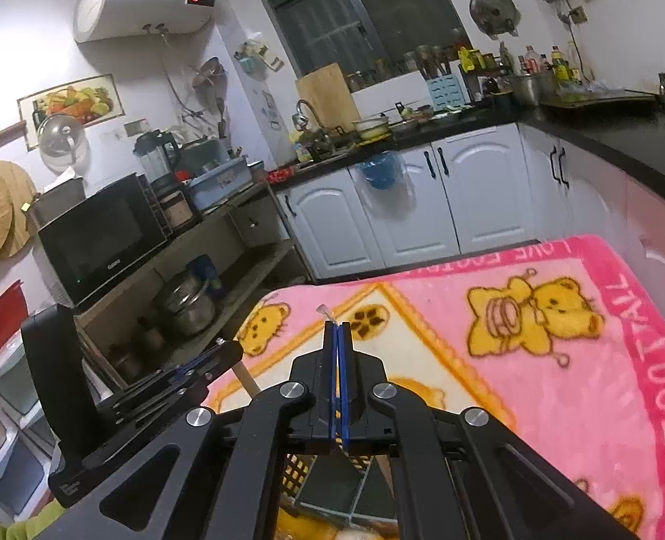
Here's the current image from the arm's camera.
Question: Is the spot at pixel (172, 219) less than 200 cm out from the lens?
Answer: yep

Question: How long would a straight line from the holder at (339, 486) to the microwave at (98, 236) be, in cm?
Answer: It's about 90.2 cm.

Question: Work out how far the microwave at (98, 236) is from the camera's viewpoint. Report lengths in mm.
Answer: Approximately 685 mm.

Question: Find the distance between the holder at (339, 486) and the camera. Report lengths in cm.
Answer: It's 22.4 cm away.

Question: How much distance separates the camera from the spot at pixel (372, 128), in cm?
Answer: Maybe 149.2 cm.

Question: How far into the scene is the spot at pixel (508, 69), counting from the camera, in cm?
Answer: The camera is 113.7 cm from the spot at pixel (508, 69).

